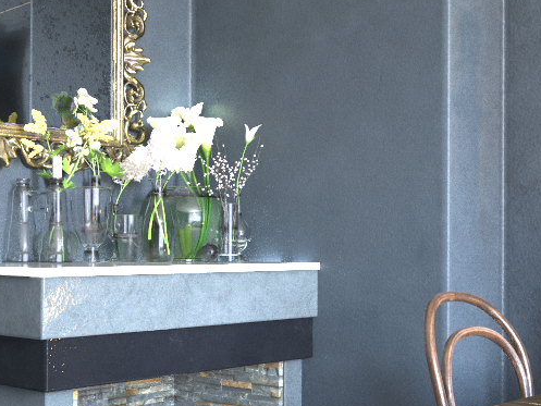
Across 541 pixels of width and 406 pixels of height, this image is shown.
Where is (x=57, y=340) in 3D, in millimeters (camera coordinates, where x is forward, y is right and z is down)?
(2389, -516, 334)

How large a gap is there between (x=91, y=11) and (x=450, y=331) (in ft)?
5.02

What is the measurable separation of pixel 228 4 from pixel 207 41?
0.51 ft

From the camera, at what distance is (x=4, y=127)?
2935 millimetres

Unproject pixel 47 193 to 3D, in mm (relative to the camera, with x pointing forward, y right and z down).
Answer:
(2871, -644, -27)

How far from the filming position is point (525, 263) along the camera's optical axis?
286 cm

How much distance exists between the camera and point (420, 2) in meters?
2.80

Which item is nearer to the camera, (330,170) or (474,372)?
(474,372)

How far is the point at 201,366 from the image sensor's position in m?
2.72

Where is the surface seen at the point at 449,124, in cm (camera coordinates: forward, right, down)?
(273, 51, -22)

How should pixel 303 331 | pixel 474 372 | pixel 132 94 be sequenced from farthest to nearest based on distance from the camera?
pixel 132 94, pixel 303 331, pixel 474 372

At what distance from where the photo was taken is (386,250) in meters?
2.86

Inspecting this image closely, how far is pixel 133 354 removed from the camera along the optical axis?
255cm

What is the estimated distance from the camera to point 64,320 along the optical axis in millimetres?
2385

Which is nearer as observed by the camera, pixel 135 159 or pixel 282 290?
pixel 282 290

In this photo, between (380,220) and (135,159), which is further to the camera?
(135,159)

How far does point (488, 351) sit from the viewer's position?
9.34 feet

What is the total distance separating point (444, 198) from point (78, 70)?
1244 mm

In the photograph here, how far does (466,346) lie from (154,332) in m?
0.90

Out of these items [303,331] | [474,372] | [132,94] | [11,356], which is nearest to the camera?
[11,356]

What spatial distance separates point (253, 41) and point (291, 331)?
0.99 metres

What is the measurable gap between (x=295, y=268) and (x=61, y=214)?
2.32ft

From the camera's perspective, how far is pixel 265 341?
2.90 m
